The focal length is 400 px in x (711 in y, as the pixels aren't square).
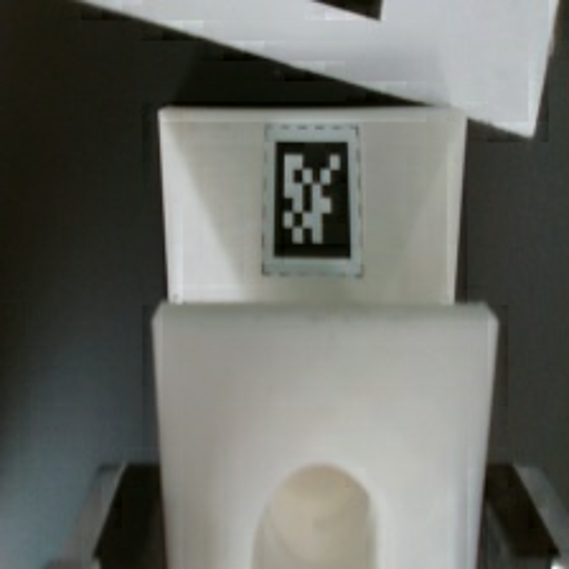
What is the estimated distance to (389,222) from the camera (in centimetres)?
9.4

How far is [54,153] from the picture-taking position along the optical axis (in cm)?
12.5

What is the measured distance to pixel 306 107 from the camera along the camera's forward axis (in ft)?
0.403

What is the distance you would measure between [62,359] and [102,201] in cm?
3.5

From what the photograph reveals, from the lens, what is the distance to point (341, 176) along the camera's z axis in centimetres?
9.4

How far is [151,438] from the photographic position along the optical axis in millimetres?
140

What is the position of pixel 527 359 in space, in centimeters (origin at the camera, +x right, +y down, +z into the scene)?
(8.1, 1.5, 13.7)

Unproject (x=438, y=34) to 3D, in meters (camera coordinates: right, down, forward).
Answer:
(0.044, -0.041, 0.119)

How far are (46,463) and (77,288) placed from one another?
0.131 feet

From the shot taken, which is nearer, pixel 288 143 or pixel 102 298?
pixel 288 143

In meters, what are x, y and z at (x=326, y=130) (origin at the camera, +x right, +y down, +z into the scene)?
(0.009, -0.020, 0.094)

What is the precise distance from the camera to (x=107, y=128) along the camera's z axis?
0.406 ft

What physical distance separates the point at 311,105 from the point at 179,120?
1.74 inches

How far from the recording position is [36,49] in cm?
12.0

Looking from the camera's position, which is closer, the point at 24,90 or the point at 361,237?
the point at 361,237

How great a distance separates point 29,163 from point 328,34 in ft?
0.312

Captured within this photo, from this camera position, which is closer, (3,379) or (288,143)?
(288,143)

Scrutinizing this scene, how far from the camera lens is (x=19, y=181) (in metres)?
0.126

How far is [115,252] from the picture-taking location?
13.0cm

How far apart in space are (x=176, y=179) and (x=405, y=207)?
5.4cm
